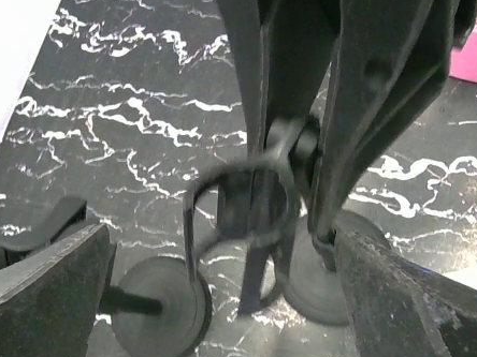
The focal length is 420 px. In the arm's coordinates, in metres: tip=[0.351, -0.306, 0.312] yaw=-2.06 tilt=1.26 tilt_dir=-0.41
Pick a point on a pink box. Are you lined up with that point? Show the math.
Pink box: at (476, 63)
Spot straight below the gripper: (292, 309)
Error right in the picture ≈ 0.203 m
Error up in the picture ≈ 0.235 m
Picture right, in the arm's axes = (cos(yaw), sin(yaw)) = (cos(-2.06), sin(-2.06)) = (-0.470, -0.883)
Picture up, in the arm's axes = (-sin(yaw), cos(yaw)) = (0.883, -0.470)
Move = error right × picture right + error up × picture up = 0.203 × (-0.470, -0.883) + 0.235 × (0.883, -0.470) = (0.112, -0.290) m
Target = tip + move = (0.351, -0.306) + (0.112, -0.290) = (0.463, -0.596) m
Distance to move = √(0.112² + (-0.290)²) = 0.311 m
Lined up (within 0.02 m)? 0.311 ≥ 0.02, so no
